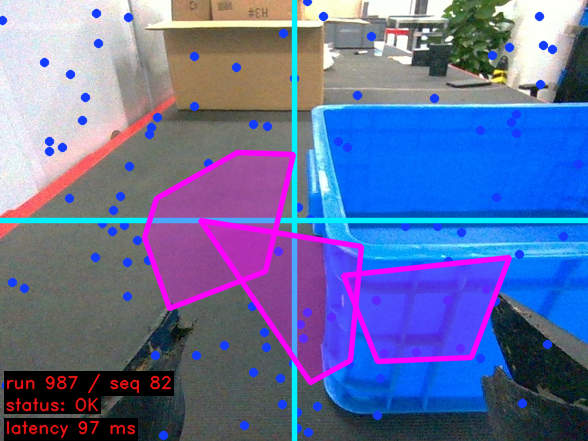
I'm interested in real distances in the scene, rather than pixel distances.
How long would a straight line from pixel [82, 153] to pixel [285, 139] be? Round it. Approx. 0.47 m
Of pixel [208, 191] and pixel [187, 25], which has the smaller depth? Pixel [208, 191]
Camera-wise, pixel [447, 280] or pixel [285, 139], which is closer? Pixel [447, 280]
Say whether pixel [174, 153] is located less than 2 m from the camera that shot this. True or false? True
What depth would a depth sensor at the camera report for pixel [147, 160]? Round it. Approx. 0.80 m
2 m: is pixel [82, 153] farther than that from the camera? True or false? False
